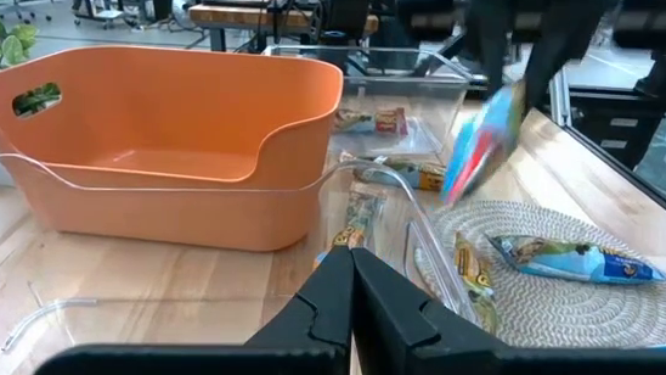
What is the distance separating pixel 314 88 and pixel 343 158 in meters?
0.109

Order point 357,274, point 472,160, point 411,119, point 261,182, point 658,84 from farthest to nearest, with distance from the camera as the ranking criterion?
1. point 658,84
2. point 411,119
3. point 261,182
4. point 472,160
5. point 357,274

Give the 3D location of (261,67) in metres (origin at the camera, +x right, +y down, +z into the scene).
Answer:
(-0.072, -0.120, 0.397)

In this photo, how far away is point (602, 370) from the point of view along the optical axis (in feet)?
0.116

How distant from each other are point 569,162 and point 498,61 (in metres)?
0.303

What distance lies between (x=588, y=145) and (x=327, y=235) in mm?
428

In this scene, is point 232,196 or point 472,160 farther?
point 232,196

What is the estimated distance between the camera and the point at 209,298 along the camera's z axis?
0.886 ft

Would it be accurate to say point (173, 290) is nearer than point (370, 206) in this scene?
Yes

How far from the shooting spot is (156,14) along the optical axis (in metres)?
4.132

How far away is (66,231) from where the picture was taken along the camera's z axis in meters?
0.320

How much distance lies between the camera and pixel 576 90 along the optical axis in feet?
2.328

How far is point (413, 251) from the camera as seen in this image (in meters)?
0.318

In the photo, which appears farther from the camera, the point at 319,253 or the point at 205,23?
the point at 205,23

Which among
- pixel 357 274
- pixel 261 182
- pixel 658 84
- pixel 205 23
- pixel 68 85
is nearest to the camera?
pixel 357 274

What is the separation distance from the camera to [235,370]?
0.109ft

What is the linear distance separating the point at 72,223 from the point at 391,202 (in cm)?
28.1

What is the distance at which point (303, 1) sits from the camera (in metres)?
1.572

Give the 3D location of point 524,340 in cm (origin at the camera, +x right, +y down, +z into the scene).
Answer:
(12.1, 9.7, 24.8)

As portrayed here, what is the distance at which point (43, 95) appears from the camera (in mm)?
358

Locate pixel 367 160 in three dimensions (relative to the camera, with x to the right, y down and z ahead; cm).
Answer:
(4.0, -3.2, 46.8)

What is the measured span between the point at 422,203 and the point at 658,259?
20.3cm

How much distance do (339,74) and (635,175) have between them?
38.9 cm
